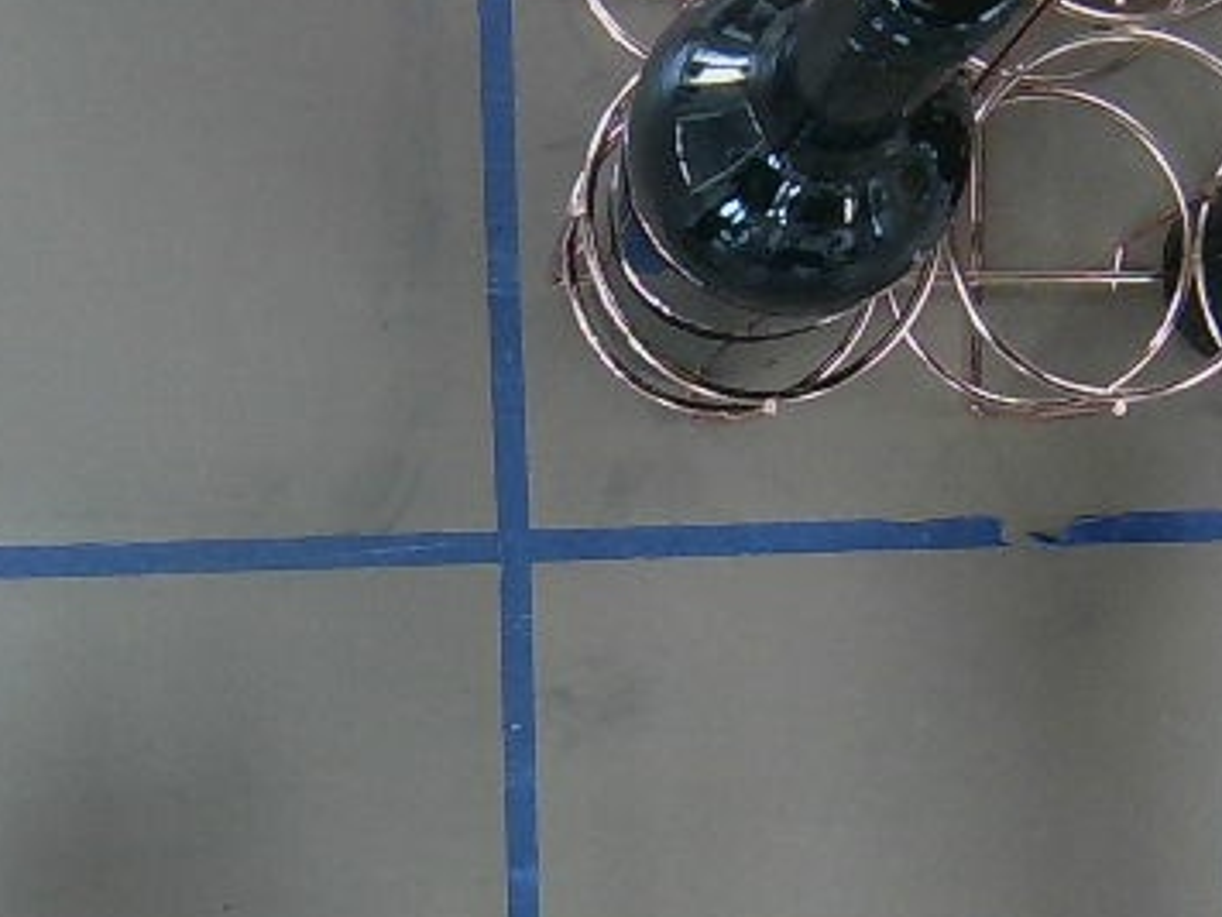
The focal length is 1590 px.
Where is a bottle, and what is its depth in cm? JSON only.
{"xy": [798, 125], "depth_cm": 28.9}
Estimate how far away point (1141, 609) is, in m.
0.502
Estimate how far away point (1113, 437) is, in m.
0.496
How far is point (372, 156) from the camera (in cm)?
47.0
